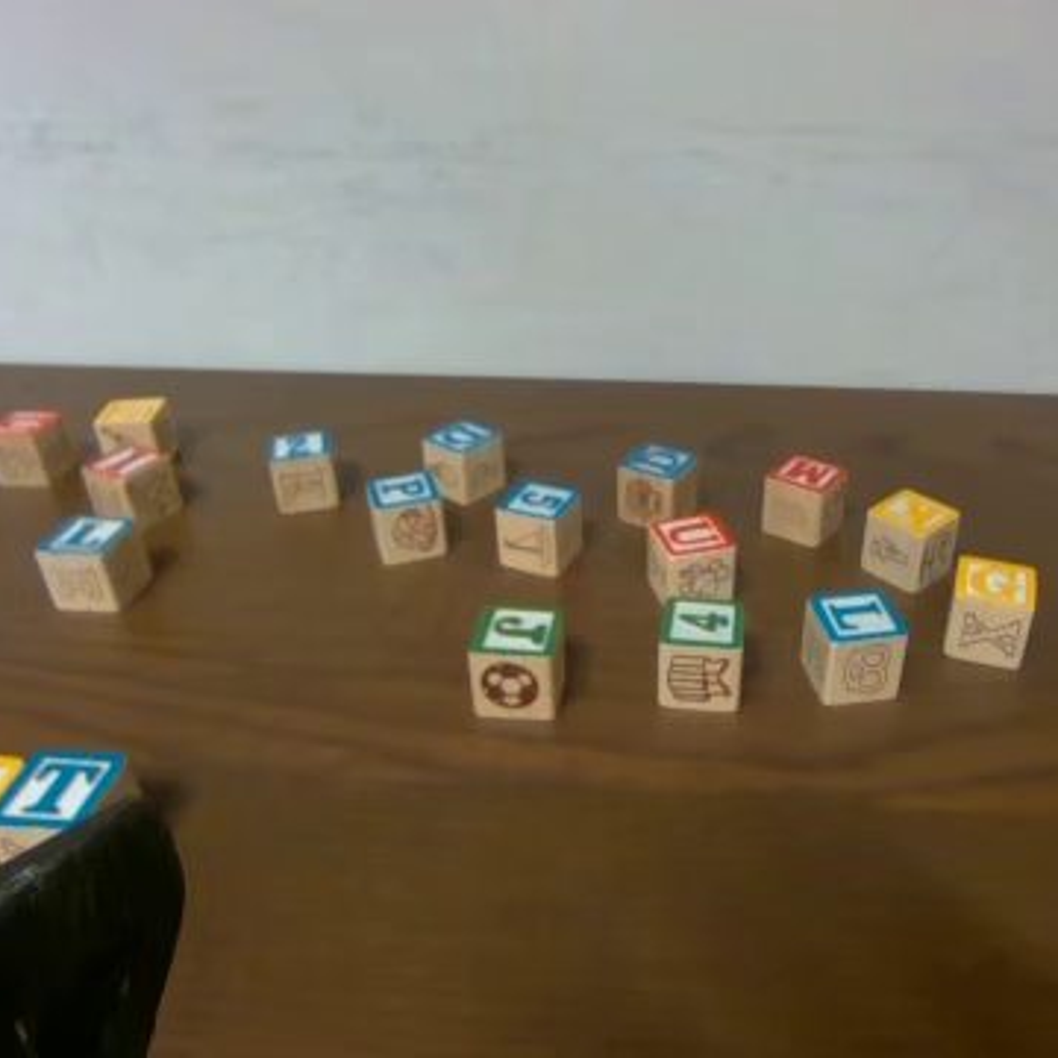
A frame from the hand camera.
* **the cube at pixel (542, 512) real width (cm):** 3.7
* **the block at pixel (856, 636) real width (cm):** 3.8
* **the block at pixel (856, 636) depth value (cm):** 34.7
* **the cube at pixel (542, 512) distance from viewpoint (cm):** 42.1
